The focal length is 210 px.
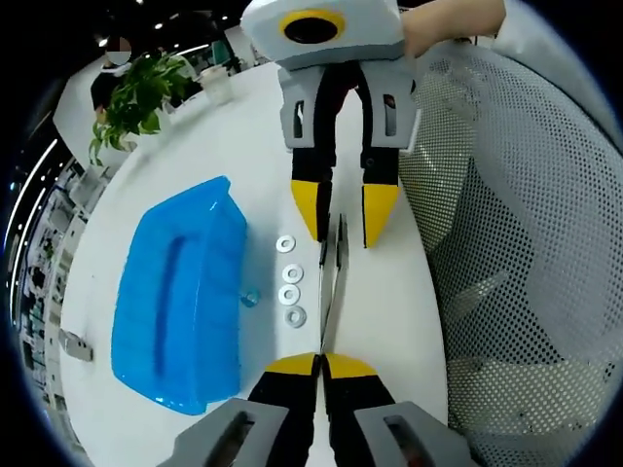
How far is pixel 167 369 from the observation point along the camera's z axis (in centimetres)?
12.3

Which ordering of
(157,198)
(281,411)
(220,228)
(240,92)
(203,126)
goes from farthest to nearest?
1. (240,92)
2. (203,126)
3. (157,198)
4. (220,228)
5. (281,411)

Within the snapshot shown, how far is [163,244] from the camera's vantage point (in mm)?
172

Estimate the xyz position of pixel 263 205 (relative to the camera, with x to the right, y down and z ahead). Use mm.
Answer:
(-59, -47, 191)

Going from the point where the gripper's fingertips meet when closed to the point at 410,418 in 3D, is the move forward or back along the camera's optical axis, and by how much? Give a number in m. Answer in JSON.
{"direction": "back", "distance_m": 0.071}

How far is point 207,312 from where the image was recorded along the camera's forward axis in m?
0.105

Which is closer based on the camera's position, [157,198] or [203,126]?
[157,198]

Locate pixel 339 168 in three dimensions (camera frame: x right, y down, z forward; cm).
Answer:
(1.6, -8.6, 19.7)

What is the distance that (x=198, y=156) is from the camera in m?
0.291

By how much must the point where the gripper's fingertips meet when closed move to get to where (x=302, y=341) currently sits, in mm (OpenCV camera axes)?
(-18, 0, 12)

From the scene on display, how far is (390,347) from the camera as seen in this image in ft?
0.380

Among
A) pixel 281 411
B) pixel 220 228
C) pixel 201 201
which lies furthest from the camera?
pixel 201 201

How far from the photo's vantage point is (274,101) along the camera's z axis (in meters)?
0.348

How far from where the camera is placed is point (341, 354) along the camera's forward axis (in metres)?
0.119

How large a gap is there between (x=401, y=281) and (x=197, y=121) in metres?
0.672

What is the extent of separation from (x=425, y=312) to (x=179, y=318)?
20.1 cm

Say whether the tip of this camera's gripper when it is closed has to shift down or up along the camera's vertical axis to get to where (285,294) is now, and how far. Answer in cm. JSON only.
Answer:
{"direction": "up", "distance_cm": 2.9}

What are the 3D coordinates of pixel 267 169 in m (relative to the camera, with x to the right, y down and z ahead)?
(-0.066, -0.097, 0.219)

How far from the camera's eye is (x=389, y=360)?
0.112 meters

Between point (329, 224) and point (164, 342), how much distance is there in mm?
189

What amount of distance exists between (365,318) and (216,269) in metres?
0.103

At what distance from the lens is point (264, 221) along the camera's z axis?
18.1 cm

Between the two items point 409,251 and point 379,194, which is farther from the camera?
point 409,251

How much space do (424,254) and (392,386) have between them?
9.6 cm

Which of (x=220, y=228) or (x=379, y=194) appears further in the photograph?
(x=220, y=228)

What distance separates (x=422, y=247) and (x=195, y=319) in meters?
0.159

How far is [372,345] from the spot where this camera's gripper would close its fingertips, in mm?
28
